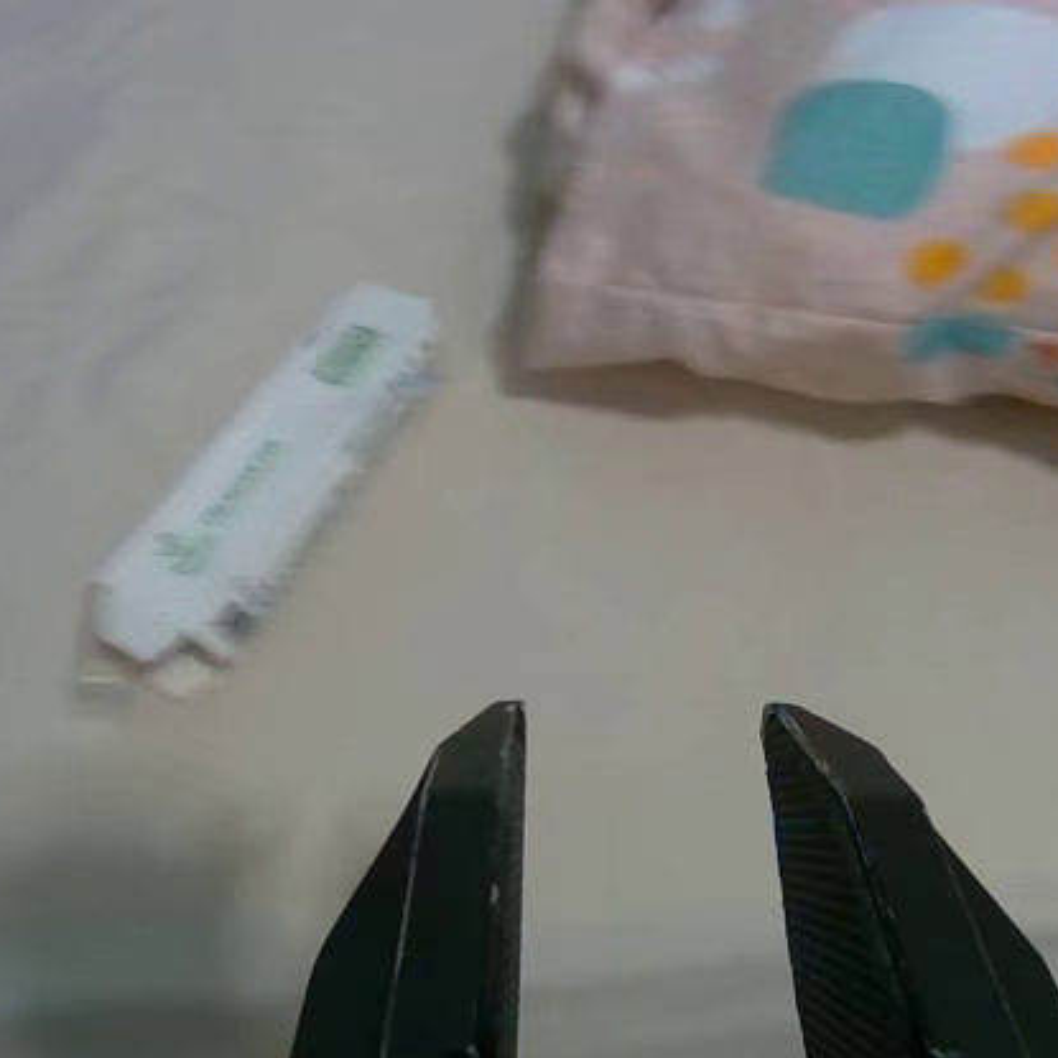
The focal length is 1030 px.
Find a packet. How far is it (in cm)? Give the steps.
Location: (258, 488)
Endpoints: (109, 679), (429, 305)
Apparent size = √((429 − 109)² + (679 − 305)²) = 492 px
True size ≈ 16.8 cm
Distance from the camera = focal length × true size ÷ apparent size = 1030 × 16.8 ÷ 492 = 35.2 cm
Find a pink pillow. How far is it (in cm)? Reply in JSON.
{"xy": [970, 179], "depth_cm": 30.9}
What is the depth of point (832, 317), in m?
0.323
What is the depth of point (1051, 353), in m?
0.330
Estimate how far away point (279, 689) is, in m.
0.328
